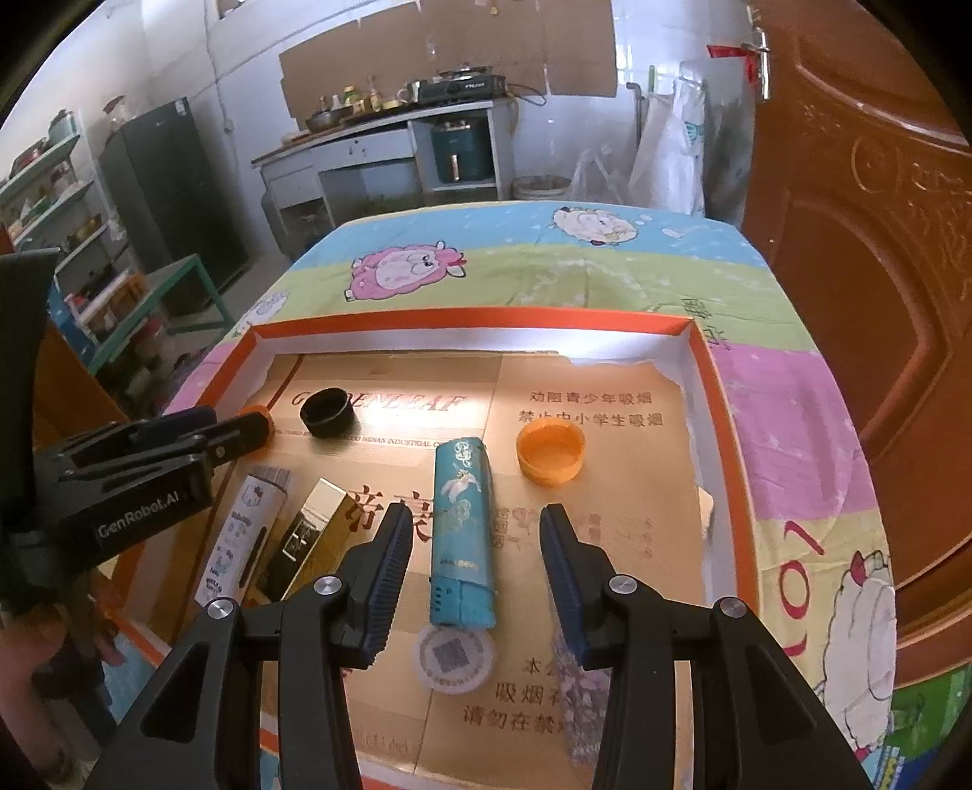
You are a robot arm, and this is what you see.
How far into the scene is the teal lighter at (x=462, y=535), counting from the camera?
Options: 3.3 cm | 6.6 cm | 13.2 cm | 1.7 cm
13.2 cm
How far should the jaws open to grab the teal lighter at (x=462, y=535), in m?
0.023 m.
